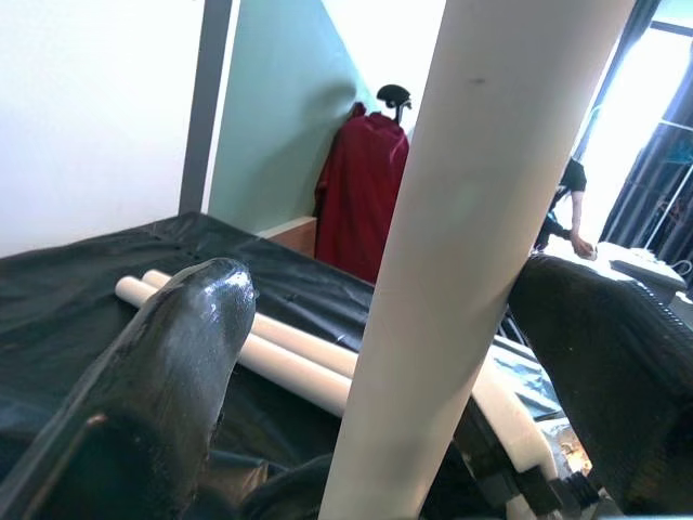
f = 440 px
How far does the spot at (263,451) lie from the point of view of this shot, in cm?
39.0

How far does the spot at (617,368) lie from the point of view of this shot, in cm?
6.6

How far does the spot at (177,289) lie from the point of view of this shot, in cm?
7.5

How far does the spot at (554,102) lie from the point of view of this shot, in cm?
7.3

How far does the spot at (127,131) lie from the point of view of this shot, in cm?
69.7

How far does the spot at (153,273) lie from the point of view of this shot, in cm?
59.0

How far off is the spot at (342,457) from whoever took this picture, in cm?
11.3

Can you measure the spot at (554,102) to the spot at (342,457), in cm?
9.4

